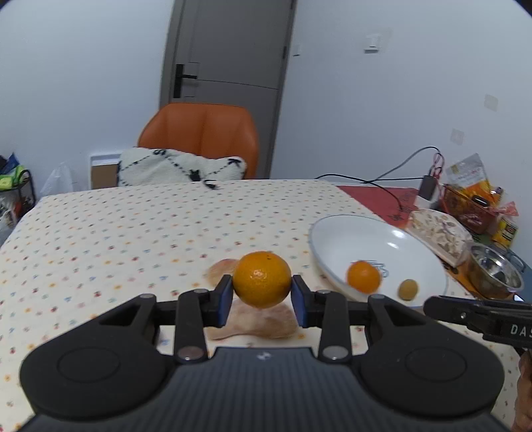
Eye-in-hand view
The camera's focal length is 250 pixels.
Give me the width of the round mandarin, please. (Unit: centimetres)
Answer: ~3.5 cm.
For the log: distance between the round mandarin at (261, 279) and the floral tabletop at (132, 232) in centimetres?
Answer: ~27.0 cm.
Is the floral tabletop nearer to the camera than the round mandarin, or the other way round?
Answer: The round mandarin.
